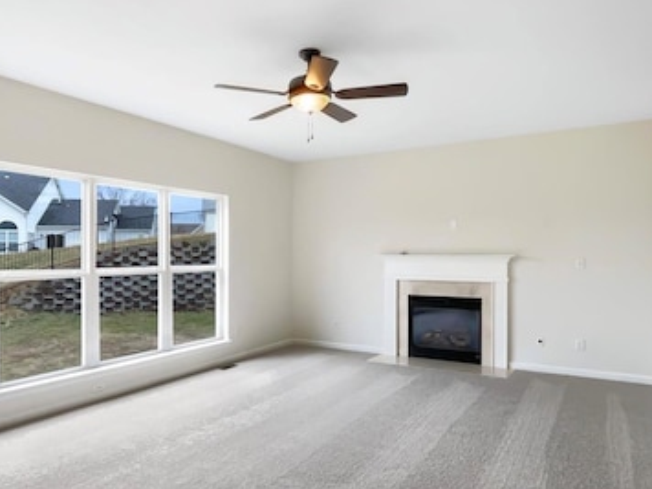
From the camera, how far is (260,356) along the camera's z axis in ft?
21.7

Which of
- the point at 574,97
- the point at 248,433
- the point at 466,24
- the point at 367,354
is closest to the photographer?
the point at 466,24

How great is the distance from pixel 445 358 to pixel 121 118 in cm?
465

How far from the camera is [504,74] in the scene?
400 cm

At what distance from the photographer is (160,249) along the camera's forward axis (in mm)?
5616

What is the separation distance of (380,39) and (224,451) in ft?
9.65

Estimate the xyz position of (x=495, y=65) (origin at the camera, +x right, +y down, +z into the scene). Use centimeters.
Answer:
(122, -131, 379)

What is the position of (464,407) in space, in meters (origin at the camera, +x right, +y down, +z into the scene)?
(1.17, 1.40, 4.58)

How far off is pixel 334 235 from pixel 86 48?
14.6ft

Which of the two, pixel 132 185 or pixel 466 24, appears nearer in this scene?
pixel 466 24

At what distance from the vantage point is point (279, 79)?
13.2ft

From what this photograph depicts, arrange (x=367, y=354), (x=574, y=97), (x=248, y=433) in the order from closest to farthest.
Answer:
(x=248, y=433) < (x=574, y=97) < (x=367, y=354)

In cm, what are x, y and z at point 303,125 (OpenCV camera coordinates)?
(-26, -126, 535)

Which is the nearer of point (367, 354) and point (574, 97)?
point (574, 97)

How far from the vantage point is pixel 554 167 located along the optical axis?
19.5 ft

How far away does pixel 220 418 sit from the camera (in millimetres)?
4198

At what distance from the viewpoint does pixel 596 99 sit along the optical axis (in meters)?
4.73

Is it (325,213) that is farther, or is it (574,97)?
(325,213)

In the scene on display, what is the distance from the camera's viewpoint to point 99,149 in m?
4.71

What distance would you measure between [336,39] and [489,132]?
320cm

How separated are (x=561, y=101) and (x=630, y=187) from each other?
1501 millimetres

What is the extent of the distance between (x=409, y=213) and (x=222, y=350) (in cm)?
294

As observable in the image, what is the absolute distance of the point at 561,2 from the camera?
9.43 ft
